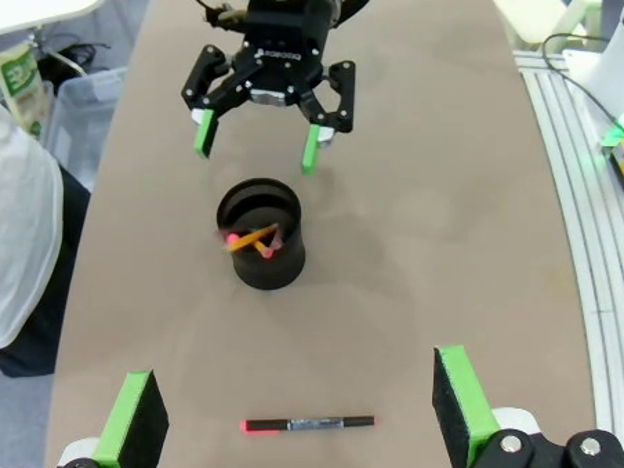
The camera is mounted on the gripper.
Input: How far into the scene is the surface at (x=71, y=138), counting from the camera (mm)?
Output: 1810 millimetres
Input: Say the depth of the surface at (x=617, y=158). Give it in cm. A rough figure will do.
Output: 74 centimetres
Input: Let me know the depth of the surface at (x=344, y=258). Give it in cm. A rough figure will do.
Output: 56 centimetres
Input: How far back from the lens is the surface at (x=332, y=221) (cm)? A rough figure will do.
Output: 59 centimetres
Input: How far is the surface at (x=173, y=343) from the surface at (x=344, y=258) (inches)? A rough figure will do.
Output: 8 inches
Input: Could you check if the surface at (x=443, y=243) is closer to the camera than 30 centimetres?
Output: nope
